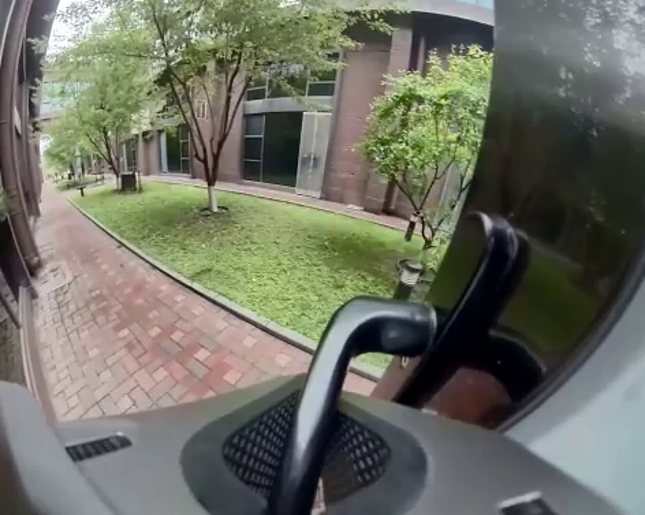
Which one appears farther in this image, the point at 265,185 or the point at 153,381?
the point at 265,185

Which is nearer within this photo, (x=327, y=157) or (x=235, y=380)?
(x=235, y=380)

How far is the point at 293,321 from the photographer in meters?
1.581

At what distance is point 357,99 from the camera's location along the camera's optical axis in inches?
191.86

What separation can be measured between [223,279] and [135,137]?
346.26 inches

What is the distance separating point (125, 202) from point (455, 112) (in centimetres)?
719.0

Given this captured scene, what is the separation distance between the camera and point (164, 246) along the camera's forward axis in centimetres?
238.5

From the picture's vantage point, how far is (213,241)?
269.7 centimetres

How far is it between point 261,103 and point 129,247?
6.404 meters

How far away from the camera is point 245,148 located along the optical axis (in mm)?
6909

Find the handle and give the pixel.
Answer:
(340, 379)

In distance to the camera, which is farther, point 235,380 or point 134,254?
point 134,254

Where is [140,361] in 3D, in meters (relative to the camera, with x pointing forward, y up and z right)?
(0.973, -0.688, -1.232)

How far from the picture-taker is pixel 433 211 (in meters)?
2.491

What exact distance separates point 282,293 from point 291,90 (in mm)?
3900

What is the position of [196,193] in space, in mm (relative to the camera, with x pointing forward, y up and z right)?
(5372, 1988, -3738)

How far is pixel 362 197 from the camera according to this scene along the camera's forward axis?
5887mm

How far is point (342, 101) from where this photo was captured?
5.074 meters
